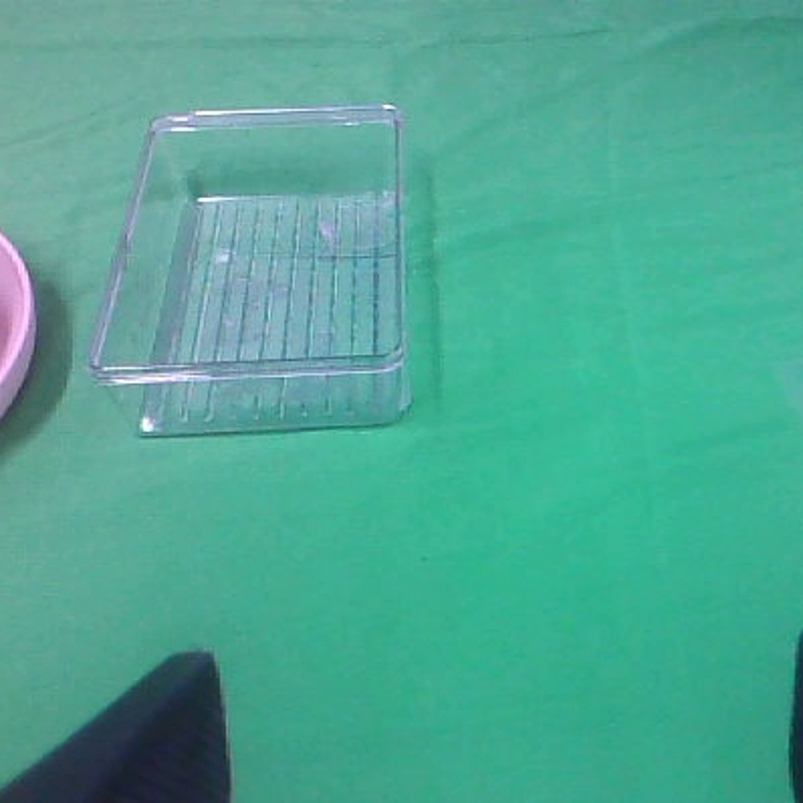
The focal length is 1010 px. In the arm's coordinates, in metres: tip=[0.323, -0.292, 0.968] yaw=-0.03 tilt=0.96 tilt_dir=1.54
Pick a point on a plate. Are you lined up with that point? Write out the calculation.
Plate: pixel (1, 354)
Spot straight below the gripper: below the image
Offset right in the image ≈ -0.223 m
Offset up in the image ≈ 0.264 m
Image right, in the arm's axes = (cos(yaw), sin(yaw)) = (cos(-0.03), sin(-0.03)) = (1.000, -0.030)
Image up, in the arm's axes = (-sin(yaw), cos(yaw)) = (0.030, 1.000)
Move = offset right * image right + offset up * image up = -0.223 * (1.000, -0.030) + 0.264 * (0.030, 1.000) = (-0.215, 0.271) m
New position = tip + move = (0.323, -0.292) + (-0.215, 0.271) = (0.108, -0.021) m
Distance to move = sqrt((-0.215)^2 + 0.271^2) = 0.346 m
Lined up (within 0.02 m)? 0.346 >= 0.02, so no
